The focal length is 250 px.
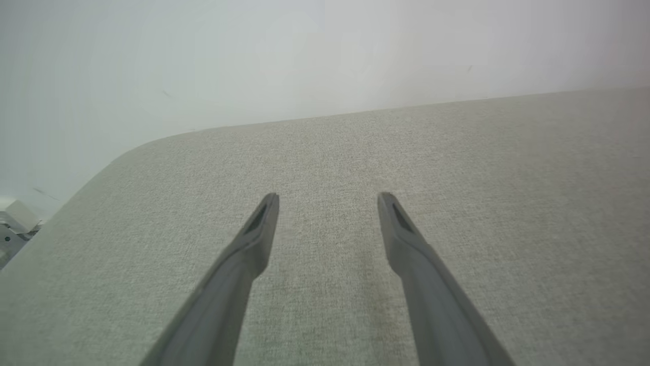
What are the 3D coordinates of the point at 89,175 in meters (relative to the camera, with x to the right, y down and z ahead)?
(-0.584, -0.046, 0.587)

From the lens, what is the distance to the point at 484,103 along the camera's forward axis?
32.9 centimetres

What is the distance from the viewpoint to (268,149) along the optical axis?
0.285m

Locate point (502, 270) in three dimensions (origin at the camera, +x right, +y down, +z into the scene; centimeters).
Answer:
(10.3, 4.5, 14.3)

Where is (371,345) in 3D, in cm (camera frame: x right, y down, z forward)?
(2.3, 7.7, 12.5)

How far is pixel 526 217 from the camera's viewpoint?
0.551ft

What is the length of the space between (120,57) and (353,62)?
432 millimetres

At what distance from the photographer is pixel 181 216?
0.212m

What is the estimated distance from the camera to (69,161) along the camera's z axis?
566mm

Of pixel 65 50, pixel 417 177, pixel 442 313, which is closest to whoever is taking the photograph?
pixel 442 313

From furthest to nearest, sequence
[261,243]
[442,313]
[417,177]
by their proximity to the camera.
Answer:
[417,177]
[261,243]
[442,313]

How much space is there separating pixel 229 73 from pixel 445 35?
0.400 meters

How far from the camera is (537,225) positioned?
162 millimetres

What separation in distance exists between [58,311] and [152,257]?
69 mm

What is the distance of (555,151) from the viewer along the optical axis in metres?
0.220

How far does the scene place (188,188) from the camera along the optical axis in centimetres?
24.5

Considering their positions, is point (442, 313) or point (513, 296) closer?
point (442, 313)

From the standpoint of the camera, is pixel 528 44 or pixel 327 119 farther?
pixel 528 44

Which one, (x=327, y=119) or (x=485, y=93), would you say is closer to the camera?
(x=327, y=119)

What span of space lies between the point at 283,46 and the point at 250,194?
1.123 ft

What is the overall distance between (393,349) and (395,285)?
0.033m

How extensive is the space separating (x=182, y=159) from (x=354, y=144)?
21.1 centimetres

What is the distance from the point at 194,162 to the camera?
0.287 meters
